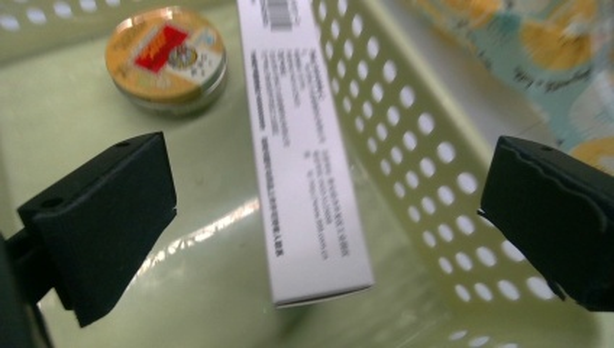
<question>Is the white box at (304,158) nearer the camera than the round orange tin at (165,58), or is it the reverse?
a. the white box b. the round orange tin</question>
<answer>a</answer>
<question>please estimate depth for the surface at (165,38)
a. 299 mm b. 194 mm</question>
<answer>b</answer>
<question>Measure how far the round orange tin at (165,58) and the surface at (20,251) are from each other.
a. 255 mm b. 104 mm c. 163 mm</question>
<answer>c</answer>
